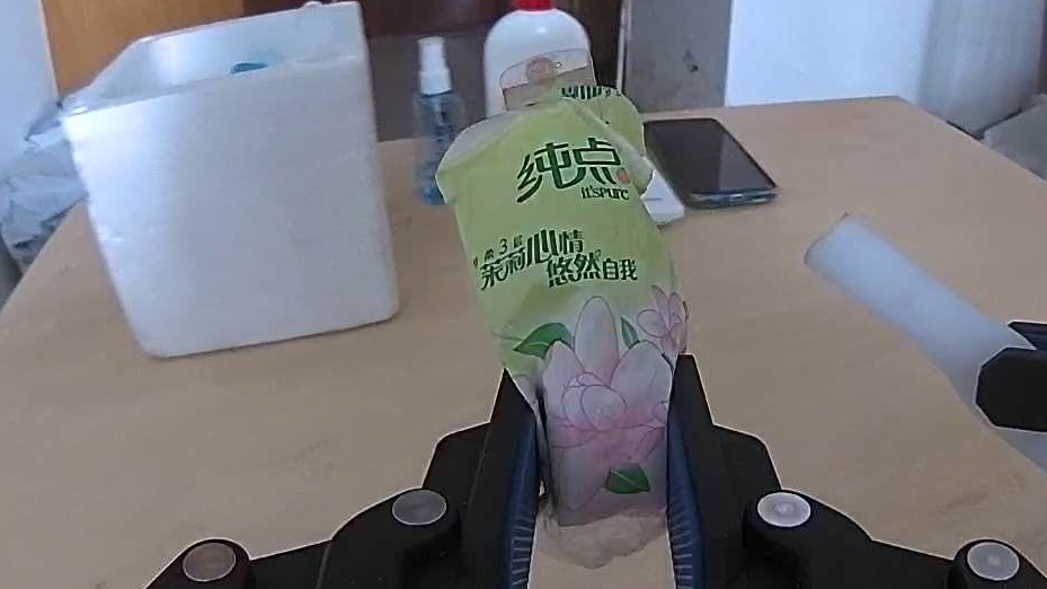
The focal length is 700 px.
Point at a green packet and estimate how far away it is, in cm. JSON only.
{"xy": [577, 289], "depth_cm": 10.6}
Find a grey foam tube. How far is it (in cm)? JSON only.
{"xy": [852, 258], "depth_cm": 15.9}
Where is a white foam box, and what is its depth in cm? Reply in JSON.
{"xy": [232, 192], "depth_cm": 33.1}
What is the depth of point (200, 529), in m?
0.254
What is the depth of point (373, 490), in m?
0.289
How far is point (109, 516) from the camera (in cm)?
24.9
